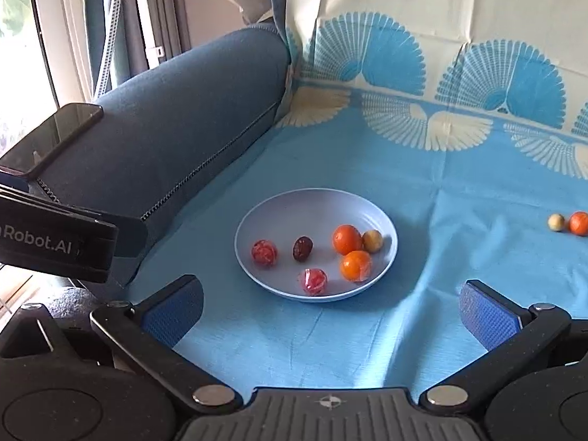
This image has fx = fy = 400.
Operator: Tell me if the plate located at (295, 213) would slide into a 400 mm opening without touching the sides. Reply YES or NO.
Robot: YES.
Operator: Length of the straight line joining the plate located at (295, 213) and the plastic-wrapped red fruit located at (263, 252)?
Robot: The real-world distance between the plate located at (295, 213) and the plastic-wrapped red fruit located at (263, 252) is approximately 95 mm.
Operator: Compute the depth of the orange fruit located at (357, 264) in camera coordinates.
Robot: The picture puts the orange fruit located at (357, 264) at a depth of 427 mm.
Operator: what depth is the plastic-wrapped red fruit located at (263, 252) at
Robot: The plastic-wrapped red fruit located at (263, 252) sits 444 mm from the camera.
